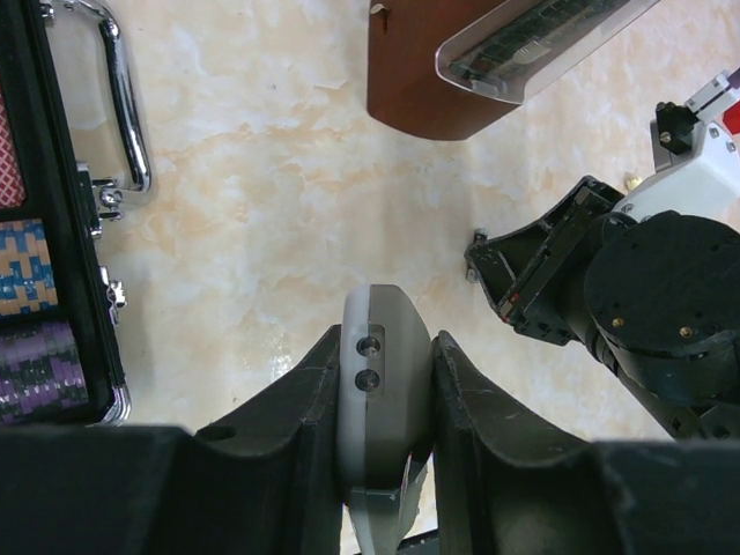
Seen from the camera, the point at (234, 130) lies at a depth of 0.29m.
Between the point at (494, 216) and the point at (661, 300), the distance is 0.24m.
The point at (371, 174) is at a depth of 0.34m.
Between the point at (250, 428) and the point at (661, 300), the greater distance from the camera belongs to the point at (661, 300).
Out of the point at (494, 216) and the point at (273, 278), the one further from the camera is the point at (494, 216).
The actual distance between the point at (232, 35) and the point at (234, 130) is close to 0.06m.
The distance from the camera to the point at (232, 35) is 0.29m.
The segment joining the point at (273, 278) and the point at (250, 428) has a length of 0.23m.
